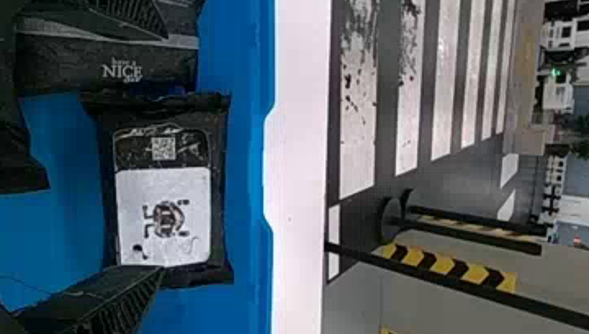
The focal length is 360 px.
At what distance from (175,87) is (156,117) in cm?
4.3

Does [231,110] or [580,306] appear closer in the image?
[231,110]

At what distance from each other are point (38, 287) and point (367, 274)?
7.464 ft

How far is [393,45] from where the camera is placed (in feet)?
7.390

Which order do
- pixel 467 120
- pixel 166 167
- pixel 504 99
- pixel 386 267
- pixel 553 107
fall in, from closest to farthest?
1. pixel 166 167
2. pixel 386 267
3. pixel 467 120
4. pixel 504 99
5. pixel 553 107

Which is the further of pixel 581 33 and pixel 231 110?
pixel 581 33

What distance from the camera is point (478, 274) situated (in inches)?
83.56

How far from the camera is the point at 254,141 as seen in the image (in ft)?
0.799

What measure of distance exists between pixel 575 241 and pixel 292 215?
1387.2cm

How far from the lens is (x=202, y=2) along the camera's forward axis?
0.817 ft

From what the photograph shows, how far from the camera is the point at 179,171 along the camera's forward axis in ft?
0.759

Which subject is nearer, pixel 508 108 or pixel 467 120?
pixel 467 120

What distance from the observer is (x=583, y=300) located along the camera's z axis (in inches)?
70.89

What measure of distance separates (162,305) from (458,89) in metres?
3.736

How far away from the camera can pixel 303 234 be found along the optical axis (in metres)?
0.420

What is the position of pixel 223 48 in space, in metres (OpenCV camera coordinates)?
(-0.050, -0.083, 0.246)

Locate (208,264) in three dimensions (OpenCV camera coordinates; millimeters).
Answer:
(-61, 69, 251)

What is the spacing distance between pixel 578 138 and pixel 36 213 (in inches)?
564.77

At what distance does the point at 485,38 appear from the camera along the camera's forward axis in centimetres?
404.7

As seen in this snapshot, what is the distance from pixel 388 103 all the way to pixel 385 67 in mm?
234

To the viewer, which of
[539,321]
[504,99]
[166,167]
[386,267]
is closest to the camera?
[166,167]

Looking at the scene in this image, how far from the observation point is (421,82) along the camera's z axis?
2684 millimetres

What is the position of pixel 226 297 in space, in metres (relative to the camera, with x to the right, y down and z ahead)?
(-0.051, 0.098, 0.267)
